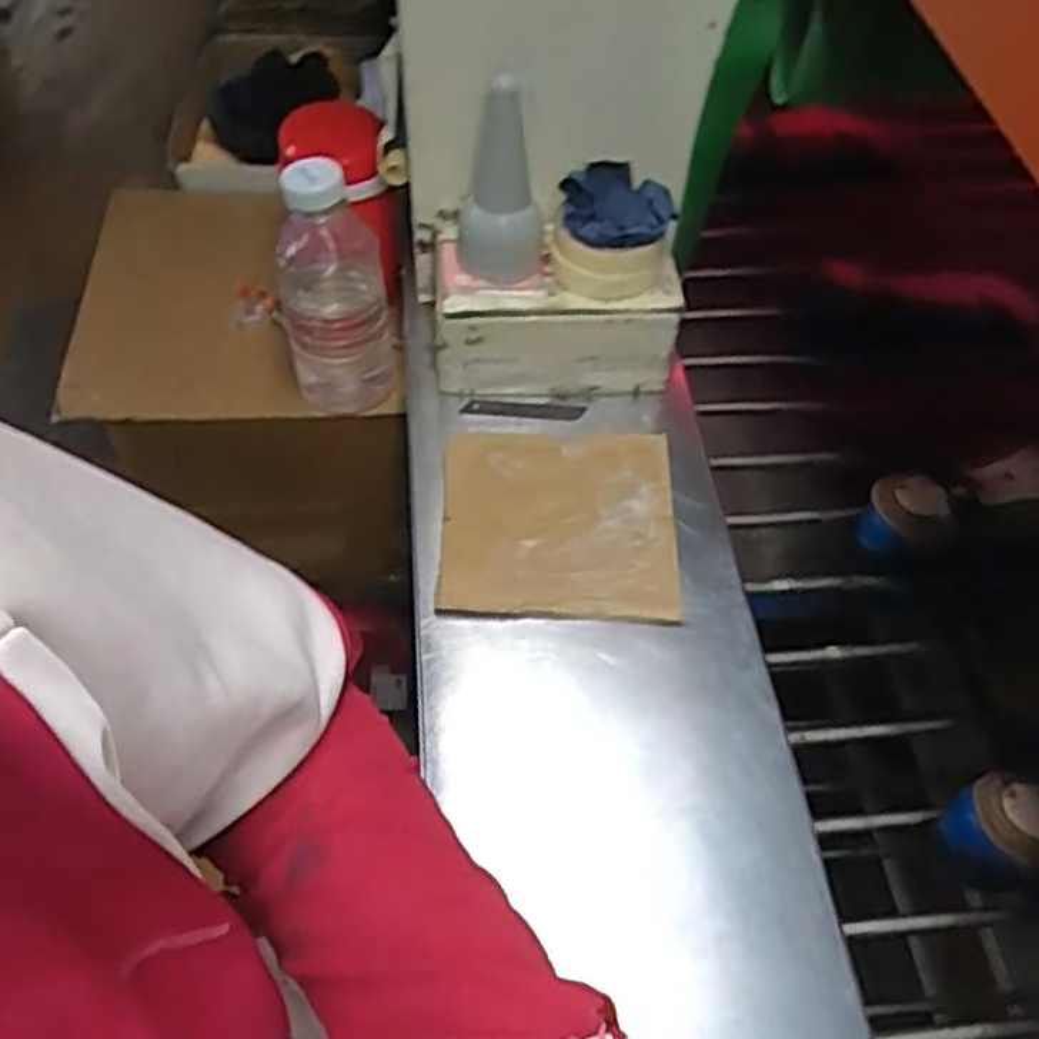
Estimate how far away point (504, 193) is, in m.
0.715
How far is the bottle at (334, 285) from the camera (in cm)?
85.6
